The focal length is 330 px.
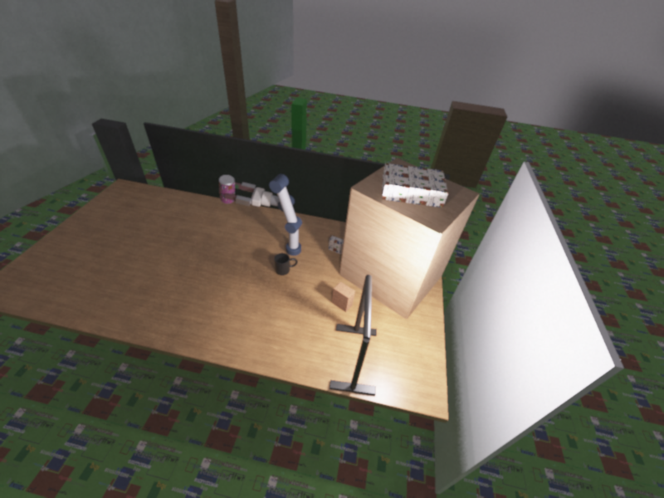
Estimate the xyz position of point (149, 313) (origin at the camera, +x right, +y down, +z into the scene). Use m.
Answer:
(-0.712, 0.252, 1.295)

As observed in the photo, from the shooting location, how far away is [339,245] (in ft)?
5.175

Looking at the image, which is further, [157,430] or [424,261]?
[157,430]

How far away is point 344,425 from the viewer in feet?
6.048

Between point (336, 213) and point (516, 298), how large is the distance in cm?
125.1

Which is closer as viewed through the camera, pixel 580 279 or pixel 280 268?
pixel 580 279

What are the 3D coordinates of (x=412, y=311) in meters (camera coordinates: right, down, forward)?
(0.332, 0.260, 1.375)

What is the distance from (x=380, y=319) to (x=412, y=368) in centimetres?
22.4

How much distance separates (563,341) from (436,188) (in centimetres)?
57.6

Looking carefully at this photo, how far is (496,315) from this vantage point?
1.359m

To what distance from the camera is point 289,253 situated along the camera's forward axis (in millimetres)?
1573

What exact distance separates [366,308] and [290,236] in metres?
0.654

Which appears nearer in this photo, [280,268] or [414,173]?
[414,173]

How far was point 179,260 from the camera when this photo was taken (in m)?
1.506

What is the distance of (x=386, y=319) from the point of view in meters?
1.362

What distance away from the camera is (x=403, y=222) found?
1.116 metres

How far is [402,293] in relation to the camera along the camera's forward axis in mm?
1299

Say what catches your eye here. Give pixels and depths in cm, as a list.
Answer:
- mug [283, 267]: 145.3 cm
- can [227, 187]: 146.1 cm
- box [414, 185]: 112.4 cm
